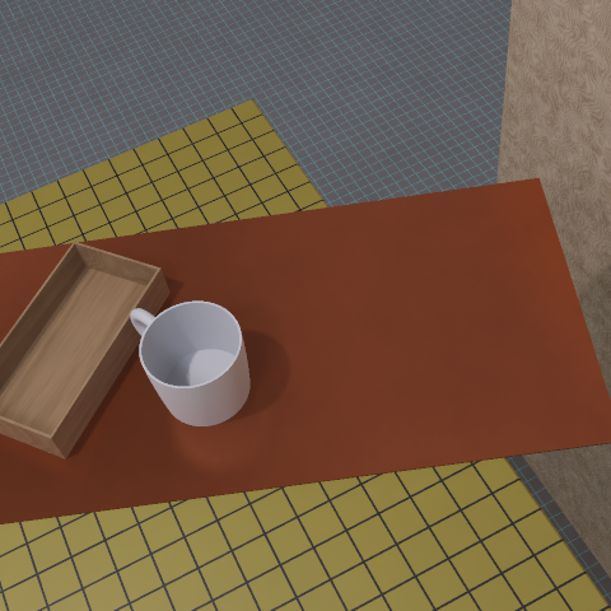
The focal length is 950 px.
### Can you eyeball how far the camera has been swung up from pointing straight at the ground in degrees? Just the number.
36

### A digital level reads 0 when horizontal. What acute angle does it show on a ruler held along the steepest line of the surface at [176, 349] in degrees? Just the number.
86

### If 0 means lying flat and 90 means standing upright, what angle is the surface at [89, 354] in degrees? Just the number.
0

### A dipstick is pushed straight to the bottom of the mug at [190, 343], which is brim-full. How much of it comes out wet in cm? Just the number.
6.3

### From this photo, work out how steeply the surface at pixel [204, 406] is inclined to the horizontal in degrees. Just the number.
87

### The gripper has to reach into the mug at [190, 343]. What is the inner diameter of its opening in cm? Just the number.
7.7

